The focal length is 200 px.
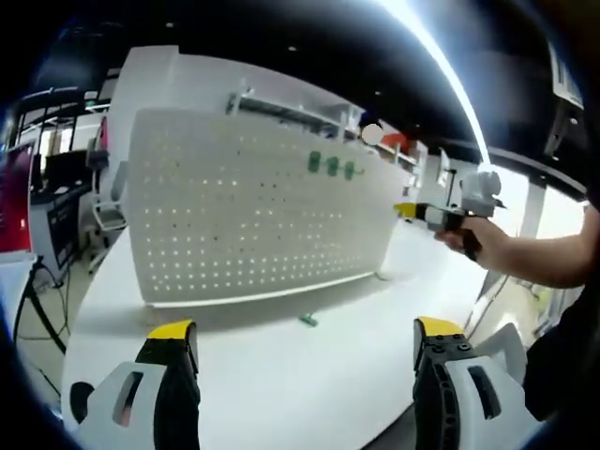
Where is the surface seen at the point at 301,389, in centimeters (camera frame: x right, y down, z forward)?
(-0.3, 24.4, 23.2)

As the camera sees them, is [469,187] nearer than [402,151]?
Yes

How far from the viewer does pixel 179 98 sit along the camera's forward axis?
1.835 meters

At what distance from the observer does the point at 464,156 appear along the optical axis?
149.38 inches

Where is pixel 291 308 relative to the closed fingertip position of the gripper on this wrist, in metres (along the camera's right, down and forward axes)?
(-0.025, 0.128, 0.300)

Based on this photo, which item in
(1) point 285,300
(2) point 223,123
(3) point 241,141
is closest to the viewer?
(2) point 223,123

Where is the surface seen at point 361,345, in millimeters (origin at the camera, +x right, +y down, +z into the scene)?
(117, 233, 341)

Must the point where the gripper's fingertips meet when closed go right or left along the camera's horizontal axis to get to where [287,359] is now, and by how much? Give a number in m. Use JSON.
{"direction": "left", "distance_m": 0.024}

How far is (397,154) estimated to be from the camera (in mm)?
3330

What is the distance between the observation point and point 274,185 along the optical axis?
0.363m

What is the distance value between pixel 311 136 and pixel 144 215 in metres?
0.340

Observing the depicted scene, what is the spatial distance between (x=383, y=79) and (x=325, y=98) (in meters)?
1.070

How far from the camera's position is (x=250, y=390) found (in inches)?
8.43

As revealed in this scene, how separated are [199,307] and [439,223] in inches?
18.69

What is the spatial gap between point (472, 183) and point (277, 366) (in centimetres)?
42.5

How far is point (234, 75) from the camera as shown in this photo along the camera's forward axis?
206.7 centimetres

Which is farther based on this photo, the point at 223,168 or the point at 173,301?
the point at 173,301

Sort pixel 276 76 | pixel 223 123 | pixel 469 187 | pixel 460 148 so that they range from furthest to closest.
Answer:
1. pixel 460 148
2. pixel 276 76
3. pixel 223 123
4. pixel 469 187

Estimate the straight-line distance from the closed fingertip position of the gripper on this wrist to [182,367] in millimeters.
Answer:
83

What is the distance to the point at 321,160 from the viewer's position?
0.396 metres

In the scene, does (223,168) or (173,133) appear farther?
(223,168)

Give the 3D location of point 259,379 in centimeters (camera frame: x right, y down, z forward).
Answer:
(-6.8, 23.0, 23.8)

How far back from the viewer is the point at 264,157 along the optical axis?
333mm

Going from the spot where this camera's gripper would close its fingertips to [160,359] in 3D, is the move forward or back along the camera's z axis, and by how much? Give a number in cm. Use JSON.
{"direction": "back", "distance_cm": 6.9}

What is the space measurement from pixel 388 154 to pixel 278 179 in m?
3.793

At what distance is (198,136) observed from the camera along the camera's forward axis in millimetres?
260

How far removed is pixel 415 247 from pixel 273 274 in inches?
39.44
